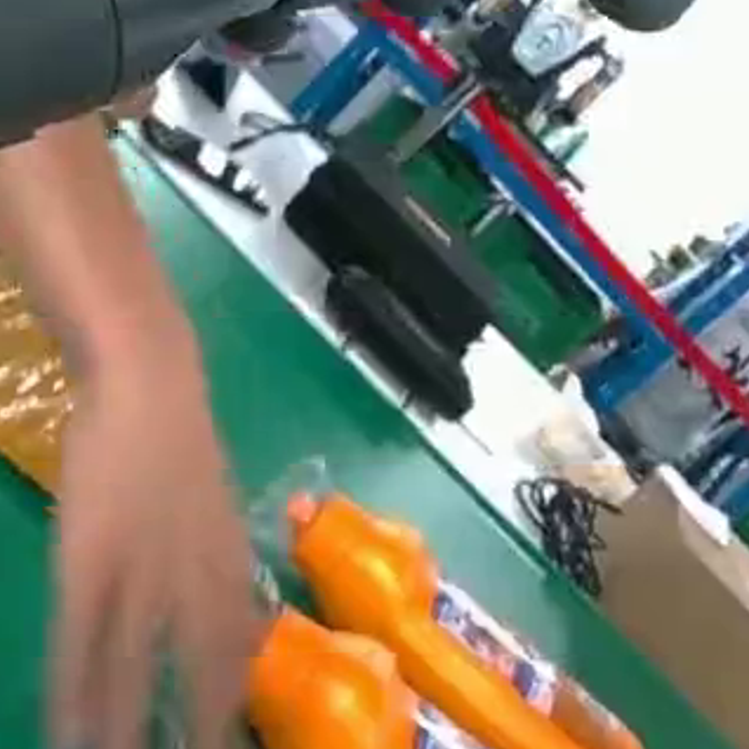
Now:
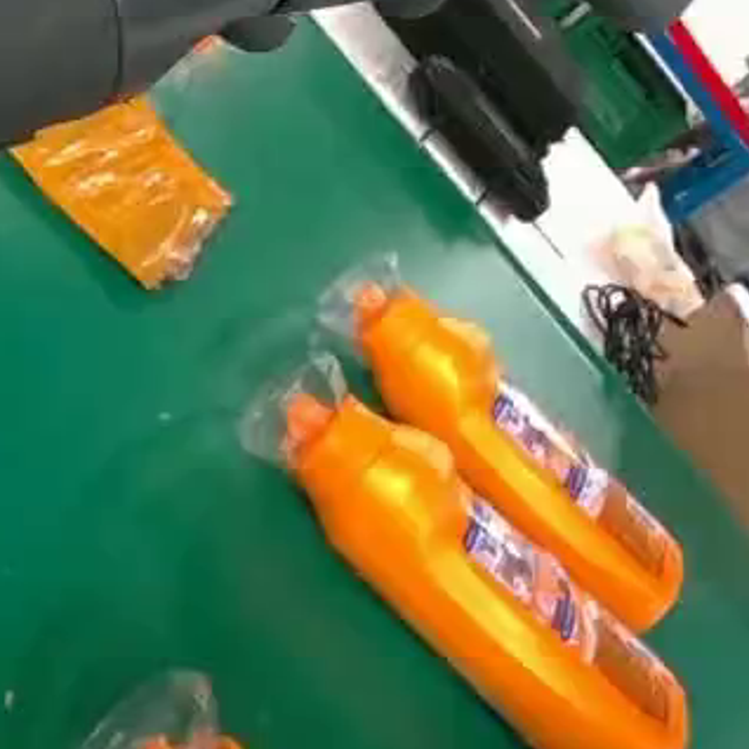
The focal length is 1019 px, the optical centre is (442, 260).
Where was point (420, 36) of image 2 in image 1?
[333, 245]
